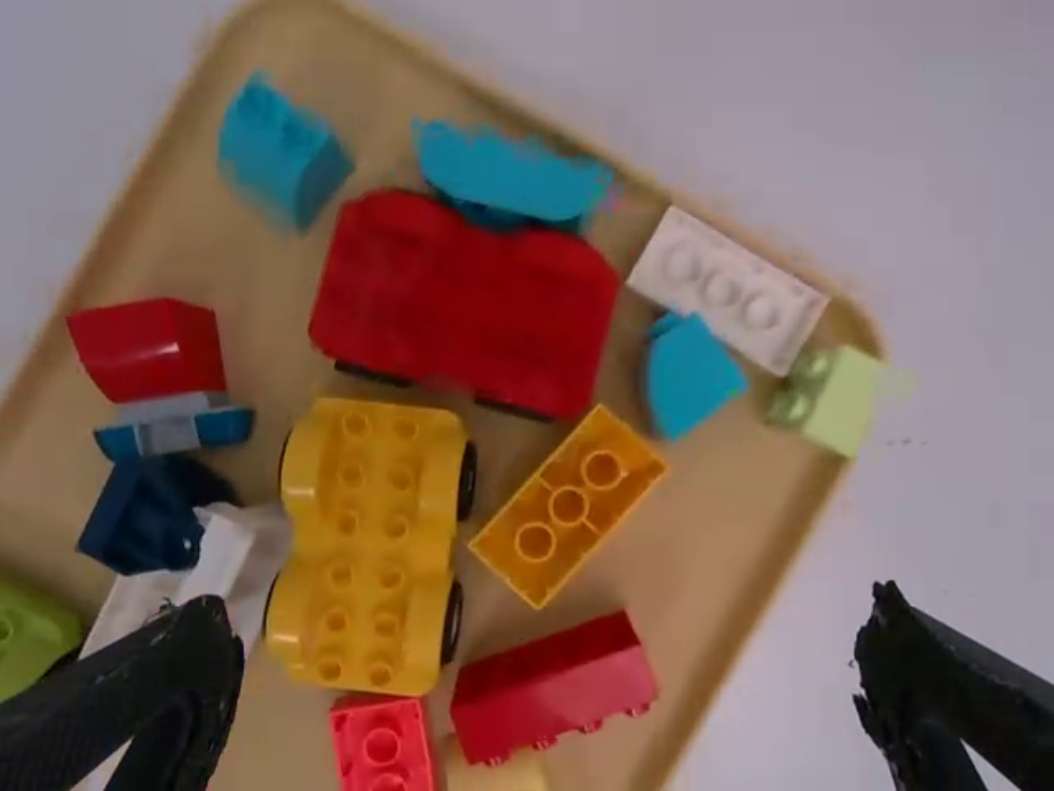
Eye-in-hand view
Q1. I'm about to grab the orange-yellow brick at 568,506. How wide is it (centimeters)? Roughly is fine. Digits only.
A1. 3

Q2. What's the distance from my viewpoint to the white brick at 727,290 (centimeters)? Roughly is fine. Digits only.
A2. 23

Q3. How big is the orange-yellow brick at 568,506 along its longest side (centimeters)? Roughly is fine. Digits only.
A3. 7

